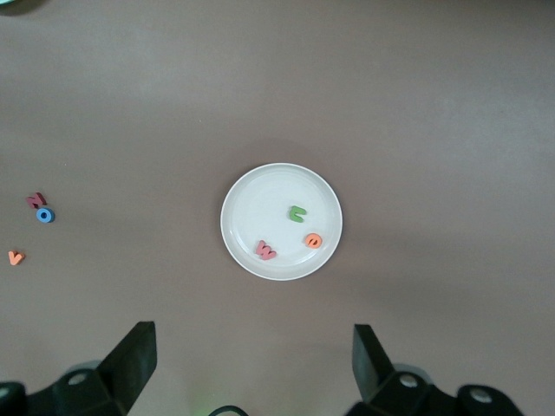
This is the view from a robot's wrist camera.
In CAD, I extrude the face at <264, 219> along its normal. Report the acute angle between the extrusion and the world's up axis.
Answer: 2 degrees
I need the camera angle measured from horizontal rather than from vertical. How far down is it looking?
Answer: 78 degrees
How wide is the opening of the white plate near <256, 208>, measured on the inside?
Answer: 18.8 cm
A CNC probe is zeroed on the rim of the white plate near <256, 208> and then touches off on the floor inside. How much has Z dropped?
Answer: 1.7 cm
